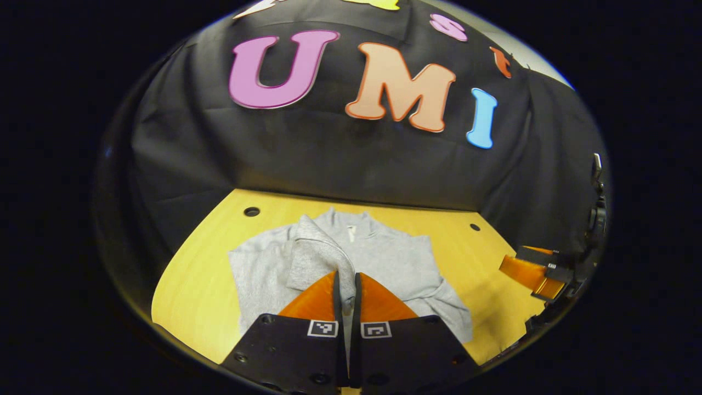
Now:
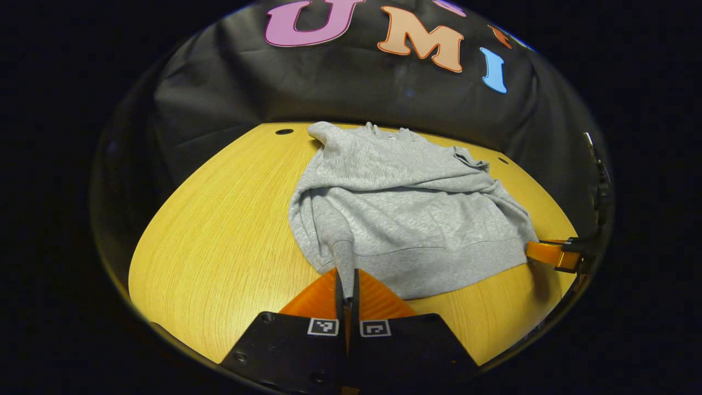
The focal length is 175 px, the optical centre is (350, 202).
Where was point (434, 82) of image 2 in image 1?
[410, 147]
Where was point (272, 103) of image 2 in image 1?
[241, 172]
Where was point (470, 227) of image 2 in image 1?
hidden
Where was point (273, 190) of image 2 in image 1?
[234, 297]
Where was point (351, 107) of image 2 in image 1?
[317, 183]
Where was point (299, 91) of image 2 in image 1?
[266, 163]
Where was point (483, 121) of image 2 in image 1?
[463, 186]
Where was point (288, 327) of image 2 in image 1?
on the gripper
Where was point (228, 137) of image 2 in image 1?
[205, 200]
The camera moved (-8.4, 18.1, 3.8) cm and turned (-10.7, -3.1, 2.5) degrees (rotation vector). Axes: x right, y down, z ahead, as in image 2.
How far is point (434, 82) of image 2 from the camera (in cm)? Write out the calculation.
Same point in image 1: (410, 147)
Lens distortion: too large to triangulate
Estimated depth ≈ 40.0 cm
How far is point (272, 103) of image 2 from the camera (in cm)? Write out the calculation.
Same point in image 1: (241, 172)
Lens distortion: too large to triangulate
Estimated depth ≈ 45.2 cm
